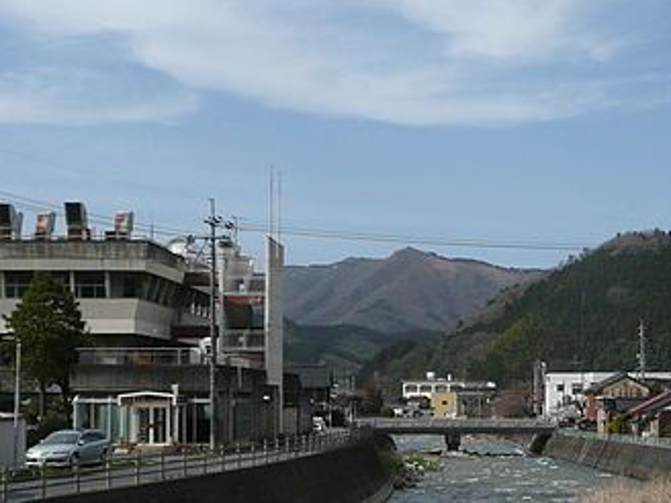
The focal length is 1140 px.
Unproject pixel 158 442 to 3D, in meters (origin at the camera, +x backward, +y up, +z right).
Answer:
(-58.41, -9.65, -8.77)

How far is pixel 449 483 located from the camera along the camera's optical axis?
75825mm

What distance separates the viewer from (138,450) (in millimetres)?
53762

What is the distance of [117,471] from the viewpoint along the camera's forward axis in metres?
37.3

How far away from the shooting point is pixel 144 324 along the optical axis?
72.3m

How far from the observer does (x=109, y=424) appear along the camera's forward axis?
6158 centimetres

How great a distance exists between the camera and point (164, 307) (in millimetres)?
76554

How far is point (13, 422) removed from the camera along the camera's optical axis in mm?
40774

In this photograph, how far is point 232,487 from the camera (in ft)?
125

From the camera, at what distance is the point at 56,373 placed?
179ft

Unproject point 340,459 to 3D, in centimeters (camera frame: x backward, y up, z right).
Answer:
(-5759, -1050, 27)

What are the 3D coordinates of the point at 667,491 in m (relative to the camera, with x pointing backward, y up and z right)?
(-46.93, -10.24, 14.14)
